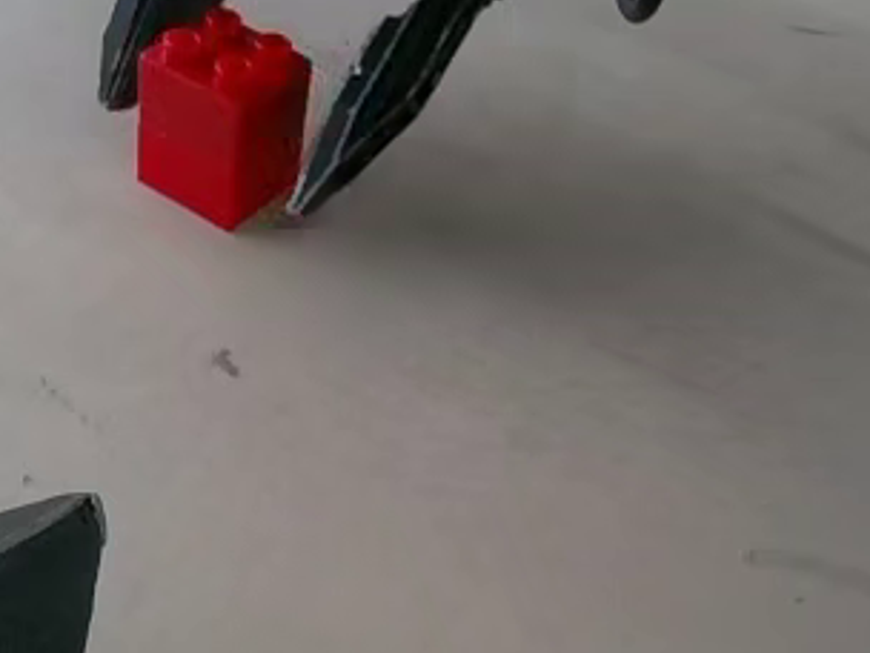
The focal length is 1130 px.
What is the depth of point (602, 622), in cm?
22.6
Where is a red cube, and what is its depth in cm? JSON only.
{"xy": [227, 87], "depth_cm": 26.3}
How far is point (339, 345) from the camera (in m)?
0.268
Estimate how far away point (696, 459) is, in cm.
26.1
